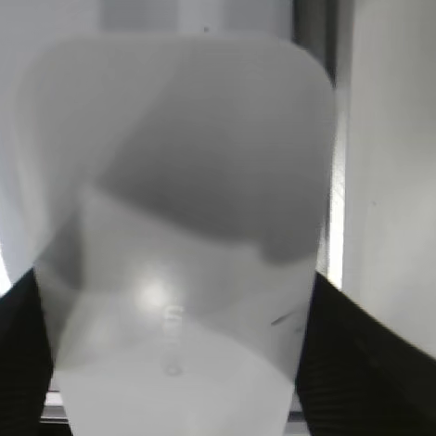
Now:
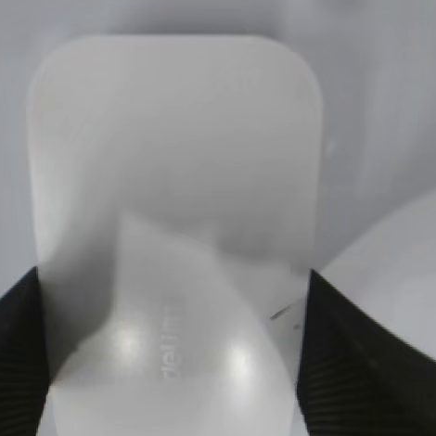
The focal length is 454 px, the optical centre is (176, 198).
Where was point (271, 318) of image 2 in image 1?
moved
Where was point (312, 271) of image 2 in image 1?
on the gripper
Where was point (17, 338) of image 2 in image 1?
on the gripper
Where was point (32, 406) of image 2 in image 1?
on the gripper
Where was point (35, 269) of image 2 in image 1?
on the gripper
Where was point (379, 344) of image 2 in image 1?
on the gripper
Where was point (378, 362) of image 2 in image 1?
on the gripper
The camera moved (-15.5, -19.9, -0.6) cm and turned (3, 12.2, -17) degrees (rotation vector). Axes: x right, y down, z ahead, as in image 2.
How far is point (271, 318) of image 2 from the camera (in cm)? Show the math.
In image 1: it moved, so can't triangulate
Depth ≈ 10.6 cm
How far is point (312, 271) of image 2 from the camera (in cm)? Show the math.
In image 1: it moves with the camera, so can't triangulate
Depth ≈ 10.7 cm
